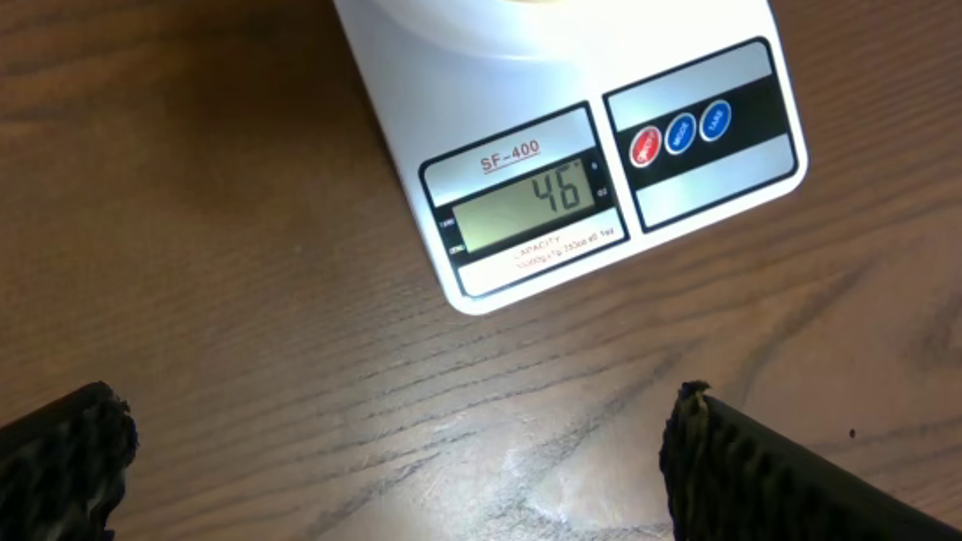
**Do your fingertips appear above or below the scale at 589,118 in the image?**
The fingertips appear below the scale at 589,118 in the image.

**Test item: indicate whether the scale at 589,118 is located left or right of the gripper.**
Right, as far as I can tell.

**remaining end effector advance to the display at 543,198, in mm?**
The display at 543,198: 124 mm.

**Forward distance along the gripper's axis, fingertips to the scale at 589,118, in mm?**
Approx. 135 mm.

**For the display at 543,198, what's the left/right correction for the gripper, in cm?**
Roughly 5.2 cm right.

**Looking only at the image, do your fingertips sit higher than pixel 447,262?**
No.

